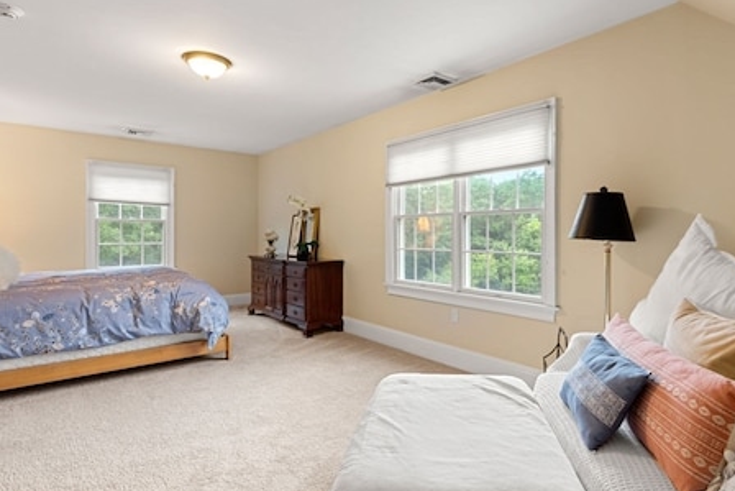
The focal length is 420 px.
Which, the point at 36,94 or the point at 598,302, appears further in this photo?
the point at 36,94

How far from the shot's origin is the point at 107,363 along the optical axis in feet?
11.7

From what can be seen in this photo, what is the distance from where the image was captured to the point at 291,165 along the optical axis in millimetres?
6113

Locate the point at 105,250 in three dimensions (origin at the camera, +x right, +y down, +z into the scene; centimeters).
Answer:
(-342, 5, 597)

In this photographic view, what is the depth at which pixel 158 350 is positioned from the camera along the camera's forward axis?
3781mm

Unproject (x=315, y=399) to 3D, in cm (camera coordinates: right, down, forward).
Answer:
(-34, 108, 305)

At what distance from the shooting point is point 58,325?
11.0 feet

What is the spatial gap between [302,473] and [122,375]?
2.33m

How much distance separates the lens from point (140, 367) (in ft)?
12.8

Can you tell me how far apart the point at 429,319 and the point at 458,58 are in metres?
2.27

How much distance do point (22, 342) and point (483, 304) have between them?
336 cm

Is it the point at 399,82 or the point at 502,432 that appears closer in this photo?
the point at 502,432

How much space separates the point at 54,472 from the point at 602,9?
376 centimetres

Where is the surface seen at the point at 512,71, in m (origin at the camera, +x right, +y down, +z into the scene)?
(1.13, -1.34, 3.09)

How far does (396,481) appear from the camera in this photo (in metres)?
1.09

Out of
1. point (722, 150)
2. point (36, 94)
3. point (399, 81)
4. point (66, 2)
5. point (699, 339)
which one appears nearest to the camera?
point (699, 339)

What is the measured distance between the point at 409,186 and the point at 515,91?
1444mm

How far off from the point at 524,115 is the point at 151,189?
5.23m

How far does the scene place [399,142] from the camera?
4.17 meters

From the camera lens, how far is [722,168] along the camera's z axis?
6.56ft

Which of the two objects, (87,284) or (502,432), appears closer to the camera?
(502,432)

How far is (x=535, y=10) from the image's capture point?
2.31m

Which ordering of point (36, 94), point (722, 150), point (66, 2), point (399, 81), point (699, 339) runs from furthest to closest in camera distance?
point (36, 94), point (399, 81), point (66, 2), point (722, 150), point (699, 339)
